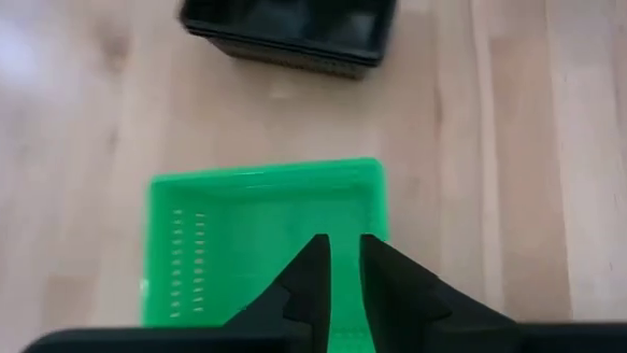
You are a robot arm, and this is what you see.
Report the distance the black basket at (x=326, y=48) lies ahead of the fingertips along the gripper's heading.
Approx. 6.6 inches.

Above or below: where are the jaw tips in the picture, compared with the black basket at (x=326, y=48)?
In the picture, the jaw tips are below the black basket at (x=326, y=48).

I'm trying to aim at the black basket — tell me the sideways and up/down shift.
Correction is 0.1 inches left and 2.6 inches up.

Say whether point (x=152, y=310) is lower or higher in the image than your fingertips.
Point (x=152, y=310) is lower in the image.

